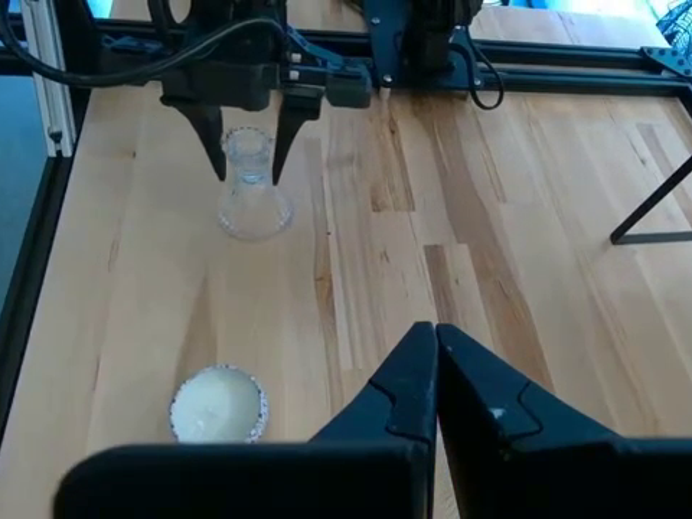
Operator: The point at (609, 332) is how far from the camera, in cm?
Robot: Close to 40.4cm.
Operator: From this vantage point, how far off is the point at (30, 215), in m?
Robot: Estimated at 0.425m.
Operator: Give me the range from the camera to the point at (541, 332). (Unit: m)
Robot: 0.399m, roughly.
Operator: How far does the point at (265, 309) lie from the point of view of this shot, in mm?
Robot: Approximately 395mm.
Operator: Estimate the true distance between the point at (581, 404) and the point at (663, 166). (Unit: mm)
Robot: It comes to 332mm.
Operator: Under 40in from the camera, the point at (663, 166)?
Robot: yes
